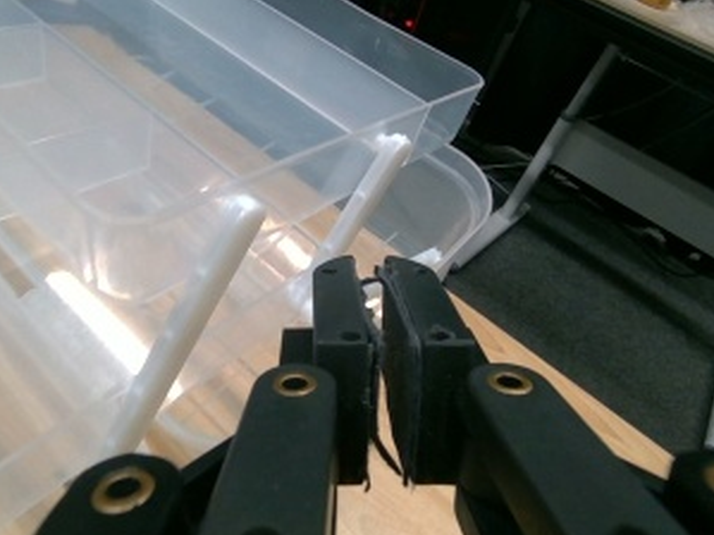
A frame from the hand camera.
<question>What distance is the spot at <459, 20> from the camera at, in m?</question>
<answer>1.71 m</answer>
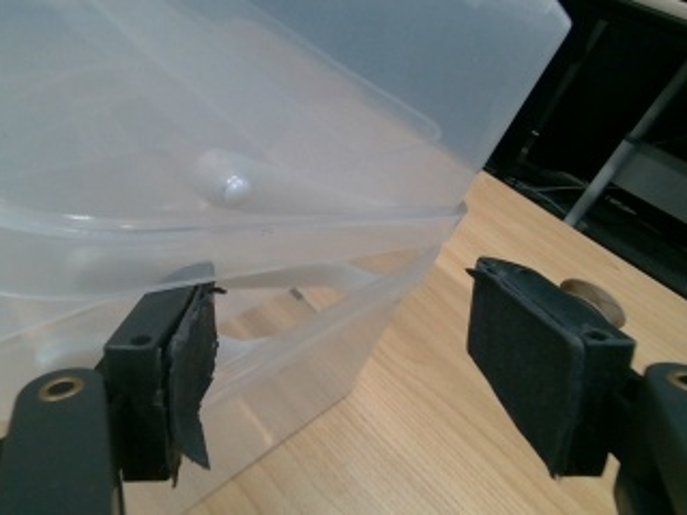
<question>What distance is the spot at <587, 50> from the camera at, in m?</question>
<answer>1.63 m</answer>
